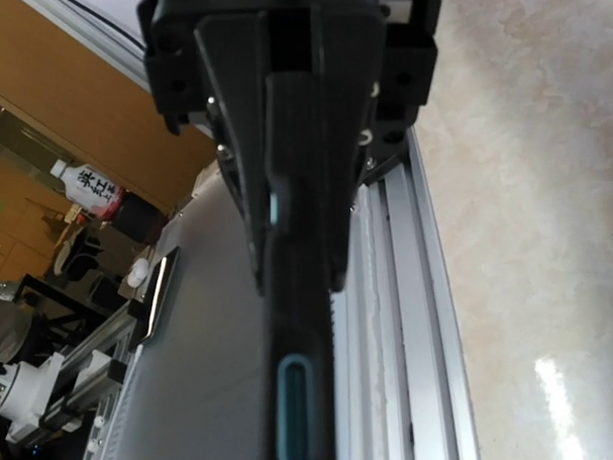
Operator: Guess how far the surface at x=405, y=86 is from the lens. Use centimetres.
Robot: 18.1 cm
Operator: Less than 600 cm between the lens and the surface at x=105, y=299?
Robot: Yep
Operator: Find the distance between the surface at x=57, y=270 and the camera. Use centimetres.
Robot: 294.3 cm
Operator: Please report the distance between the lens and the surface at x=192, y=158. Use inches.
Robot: 60.5 in
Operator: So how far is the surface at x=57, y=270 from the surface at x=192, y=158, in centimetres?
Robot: 188.9 cm
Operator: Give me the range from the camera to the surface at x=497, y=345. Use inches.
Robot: 11.0 in
